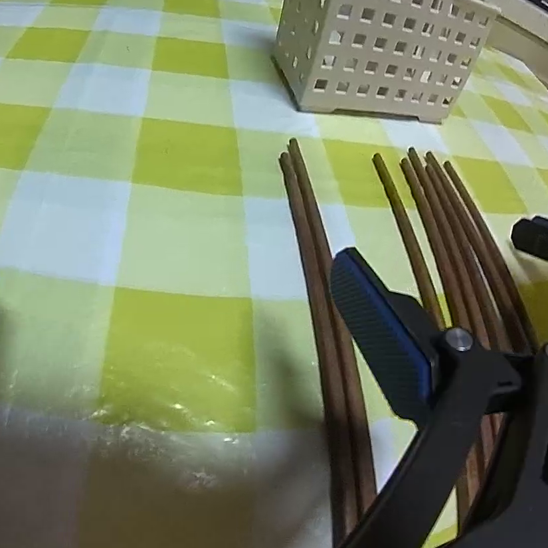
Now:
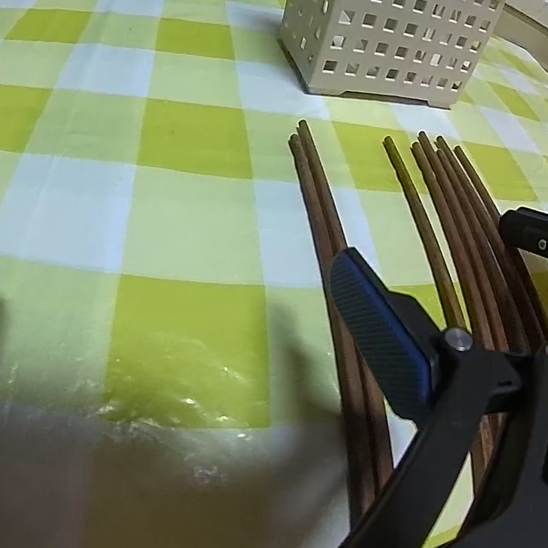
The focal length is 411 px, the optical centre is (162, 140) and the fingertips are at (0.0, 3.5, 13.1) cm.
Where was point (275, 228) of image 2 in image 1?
[264, 243]
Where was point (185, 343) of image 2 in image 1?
[176, 352]
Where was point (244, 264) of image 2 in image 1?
[232, 278]
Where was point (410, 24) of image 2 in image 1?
[399, 42]
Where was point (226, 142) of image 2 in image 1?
[218, 160]
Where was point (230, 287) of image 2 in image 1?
[219, 299]
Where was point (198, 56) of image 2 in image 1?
[194, 75]
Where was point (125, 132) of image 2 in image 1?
[121, 150]
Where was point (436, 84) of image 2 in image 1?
[426, 99]
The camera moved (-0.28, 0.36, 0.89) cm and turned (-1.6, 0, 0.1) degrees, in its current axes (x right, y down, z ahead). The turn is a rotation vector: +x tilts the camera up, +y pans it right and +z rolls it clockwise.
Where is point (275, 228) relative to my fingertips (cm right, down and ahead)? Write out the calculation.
Same point in image 1: (264, 243)
Lens distortion: small
With the camera's turn undone = (264, 243) rotated by (1.6, 0, -0.1) degrees = (263, 231)
Parallax in x = 263 - 275 = -12 px
Pixels from centre = 263 - 162 = 101 px
Depth = (focal length × move right - pixels from centre × move ahead) / parallax = (411 × (-0.28) - 101 × 0.89) / (-12) = (-115.08 - 89.89) / (-12) = -204.97 / (-12) = 17.1 cm
Right of the camera ≈ 4.9 cm
Down from the camera ≈ 3.8 cm
Offset = (right, down, depth) - fingertips = (4.9, 3.8, 17.1) - (0.0, 3.5, 13.1) = (4.9, 0.3, 4.0) cm
Between the fingers? no
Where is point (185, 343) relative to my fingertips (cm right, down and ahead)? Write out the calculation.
Same point in image 1: (176, 352)
Lens distortion: too large to triangulate
Depth ≈ 13.3 cm
Right of the camera ≈ 0.8 cm
Down from the camera ≈ 7.2 cm
Offset = (right, down, depth) - fingertips = (0.8, 7.2, 13.3) - (0.0, 3.5, 13.1) = (0.8, 3.7, 0.2) cm
Between the fingers? no
